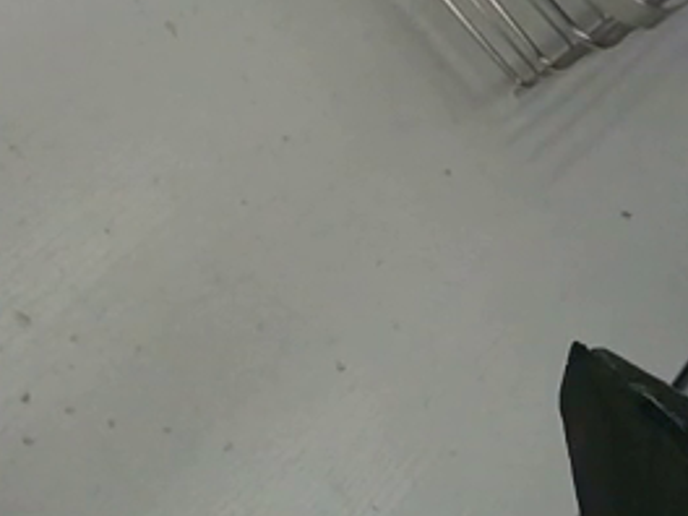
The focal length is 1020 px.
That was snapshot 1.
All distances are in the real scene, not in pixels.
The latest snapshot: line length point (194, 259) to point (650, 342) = 217 mm
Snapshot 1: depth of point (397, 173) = 452 mm
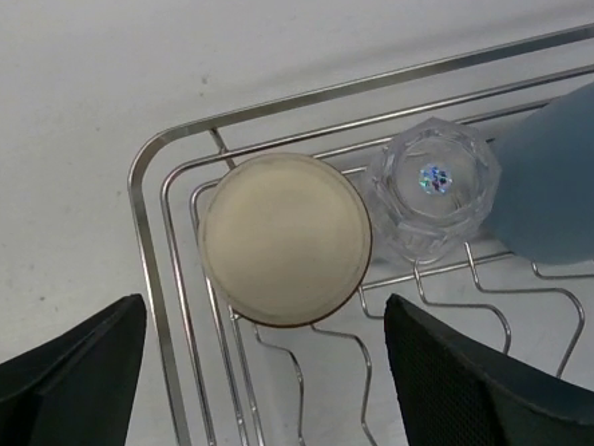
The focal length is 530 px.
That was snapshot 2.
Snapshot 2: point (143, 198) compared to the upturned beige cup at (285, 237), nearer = the upturned beige cup at (285, 237)
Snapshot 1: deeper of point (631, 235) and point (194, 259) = point (631, 235)
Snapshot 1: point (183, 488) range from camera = 368 mm
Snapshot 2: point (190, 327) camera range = 305 mm
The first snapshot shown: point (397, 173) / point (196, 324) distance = 119 mm
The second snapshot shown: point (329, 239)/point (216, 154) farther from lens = point (216, 154)
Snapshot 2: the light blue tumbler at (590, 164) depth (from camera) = 192 mm
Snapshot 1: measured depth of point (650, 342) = 475 mm
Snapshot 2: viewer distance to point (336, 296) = 196 mm
